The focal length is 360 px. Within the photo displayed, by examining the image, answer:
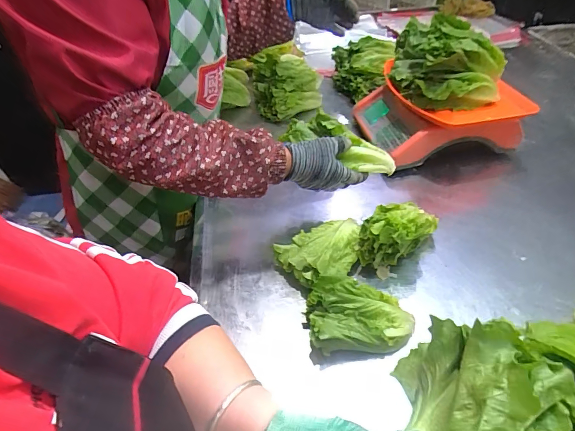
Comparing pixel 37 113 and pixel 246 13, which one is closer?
pixel 246 13

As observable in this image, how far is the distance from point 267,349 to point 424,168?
51.2cm

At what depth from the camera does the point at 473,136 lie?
2.356 ft

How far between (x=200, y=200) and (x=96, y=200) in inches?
6.84

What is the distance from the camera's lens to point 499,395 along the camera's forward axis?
0.227 meters

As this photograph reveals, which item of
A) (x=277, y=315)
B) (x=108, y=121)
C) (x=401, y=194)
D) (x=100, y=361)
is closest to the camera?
(x=100, y=361)

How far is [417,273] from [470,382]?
347 millimetres

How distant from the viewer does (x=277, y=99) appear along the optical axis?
0.898 m

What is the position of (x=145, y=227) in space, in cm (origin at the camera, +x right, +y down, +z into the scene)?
(-26.0, 2.2, 66.6)

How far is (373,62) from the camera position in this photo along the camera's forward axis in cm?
96.8

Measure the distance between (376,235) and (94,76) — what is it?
410 millimetres

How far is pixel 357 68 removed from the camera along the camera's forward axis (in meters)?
0.961

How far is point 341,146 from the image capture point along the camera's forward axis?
1.917 ft

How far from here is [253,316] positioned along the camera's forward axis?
0.536m

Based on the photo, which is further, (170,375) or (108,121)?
(108,121)

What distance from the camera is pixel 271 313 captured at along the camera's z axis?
541mm

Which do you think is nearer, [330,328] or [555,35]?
[330,328]

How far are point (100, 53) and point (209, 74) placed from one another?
7.60 inches

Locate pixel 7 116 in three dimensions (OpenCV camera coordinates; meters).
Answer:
(-1.259, -0.448, 1.639)

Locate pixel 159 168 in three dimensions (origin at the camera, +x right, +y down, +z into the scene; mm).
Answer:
(-164, -60, 468)

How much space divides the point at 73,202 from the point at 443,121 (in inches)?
27.32

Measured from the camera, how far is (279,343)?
1.697 ft

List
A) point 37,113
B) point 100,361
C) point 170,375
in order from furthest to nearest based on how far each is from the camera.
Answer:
point 37,113 > point 170,375 > point 100,361
